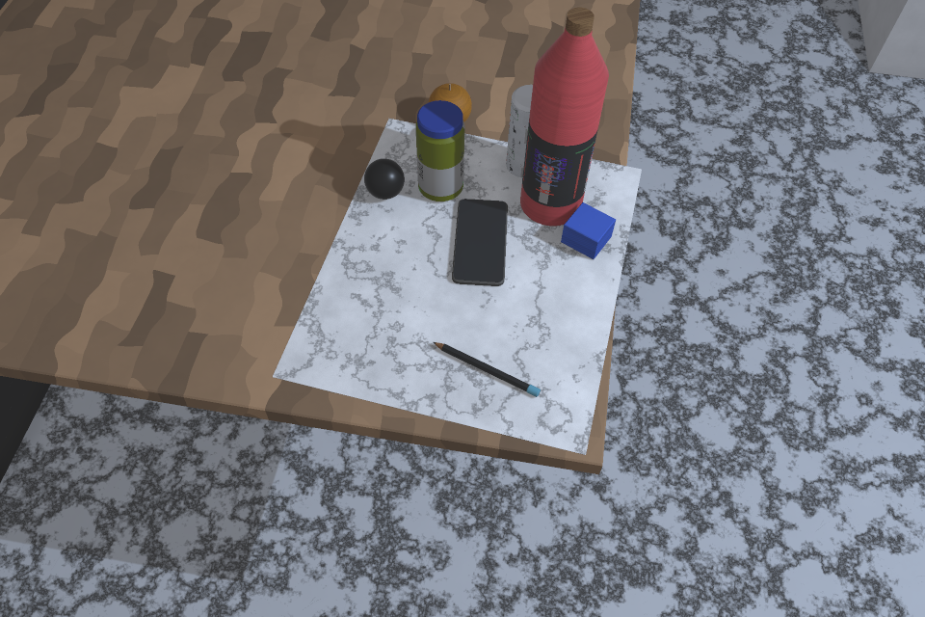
* **Euclidean the phone at x=480, y=243–the jar at x=440, y=150:** 13.5cm
* **Euclidean the pencil at x=488, y=369–the block at x=588, y=230:** 23.9cm
* **Euclidean the point at x=3, y=330–the point at x=230, y=545:** 65.5cm
* **Euclidean the point at x=522, y=199–the point at x=816, y=568:** 92.9cm
* **Euclidean the point at x=3, y=145–the point at x=557, y=16:** 89.8cm
* **range to the pencil at x=488, y=369:** 100.3cm
* **the jar at x=440, y=150 z distance from camera:** 107.4cm
* **the point at x=230, y=545 vs the point at x=3, y=330 depth delta:** 48.8cm
